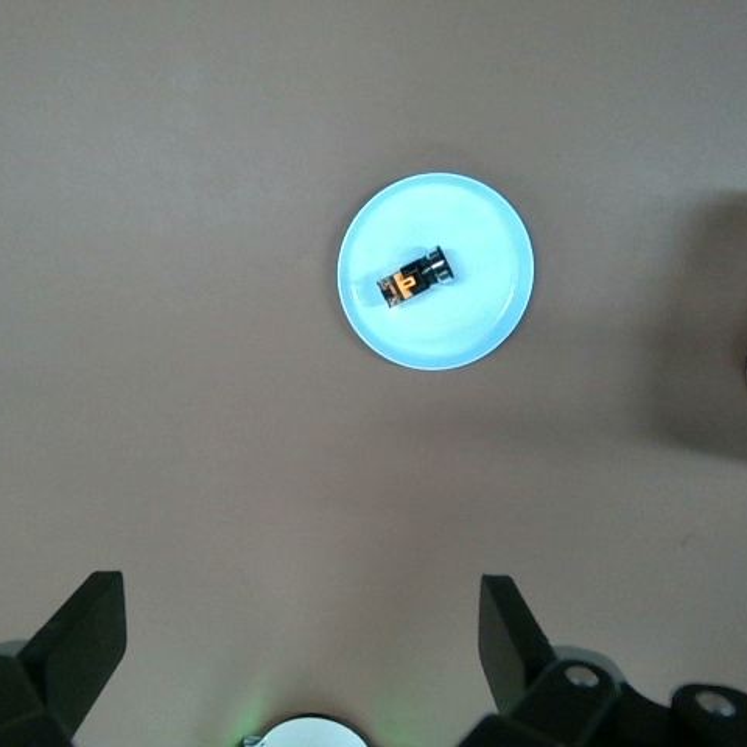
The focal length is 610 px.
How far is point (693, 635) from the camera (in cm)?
66.5
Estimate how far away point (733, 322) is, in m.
0.587
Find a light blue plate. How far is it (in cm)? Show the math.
Position in the image: (450, 326)
Opposite edges: (435, 173), (435, 369)
Size in pixels = 369 − 173 = 196 px
Real size ≈ 18.7 cm
Distance = focal length × real size ÷ size in pixels = 610 × 18.7 ÷ 196 = 58.2 cm
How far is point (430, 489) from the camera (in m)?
0.646
